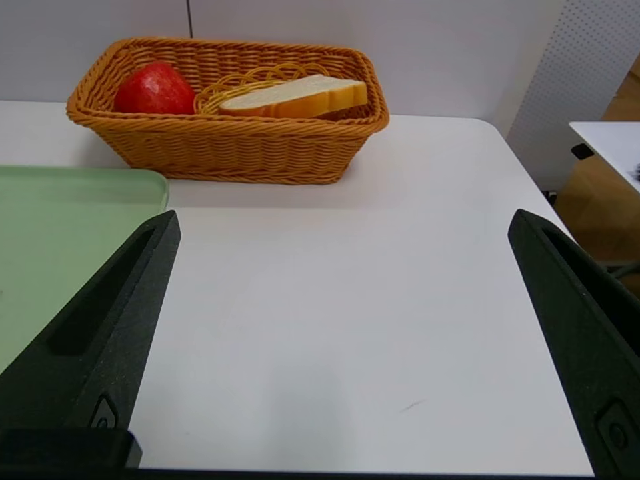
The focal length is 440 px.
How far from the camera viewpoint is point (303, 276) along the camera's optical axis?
0.369 metres

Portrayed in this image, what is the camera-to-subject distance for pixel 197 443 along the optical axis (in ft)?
0.848

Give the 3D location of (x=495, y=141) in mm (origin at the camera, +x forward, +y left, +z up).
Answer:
(574, -229, 129)

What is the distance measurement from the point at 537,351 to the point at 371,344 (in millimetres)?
128

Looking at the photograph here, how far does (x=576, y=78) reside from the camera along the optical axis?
132.7cm

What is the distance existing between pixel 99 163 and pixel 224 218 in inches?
6.51

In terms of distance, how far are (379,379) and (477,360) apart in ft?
0.255

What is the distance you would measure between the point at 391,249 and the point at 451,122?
282 mm

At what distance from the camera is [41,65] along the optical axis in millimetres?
517

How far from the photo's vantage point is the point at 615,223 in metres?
1.734

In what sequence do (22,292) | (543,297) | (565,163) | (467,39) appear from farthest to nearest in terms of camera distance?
(565,163) → (467,39) → (22,292) → (543,297)

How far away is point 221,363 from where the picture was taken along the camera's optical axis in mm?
300

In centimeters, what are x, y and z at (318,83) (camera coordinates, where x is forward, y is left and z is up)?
(43.4, 0.2, 15.6)

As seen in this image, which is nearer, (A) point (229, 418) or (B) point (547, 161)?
(A) point (229, 418)

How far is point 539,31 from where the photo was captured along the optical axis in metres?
0.532

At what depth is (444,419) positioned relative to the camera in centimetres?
28.6

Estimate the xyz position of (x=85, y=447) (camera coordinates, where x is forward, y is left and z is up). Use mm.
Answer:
(59, 33, -29)

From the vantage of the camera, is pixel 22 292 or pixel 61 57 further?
pixel 61 57

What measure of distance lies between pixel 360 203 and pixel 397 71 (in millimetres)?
211

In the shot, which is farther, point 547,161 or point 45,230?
point 547,161

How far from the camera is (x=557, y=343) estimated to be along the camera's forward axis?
102 millimetres

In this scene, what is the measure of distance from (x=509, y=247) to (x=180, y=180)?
13.28 inches

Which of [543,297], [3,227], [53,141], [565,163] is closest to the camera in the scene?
[543,297]
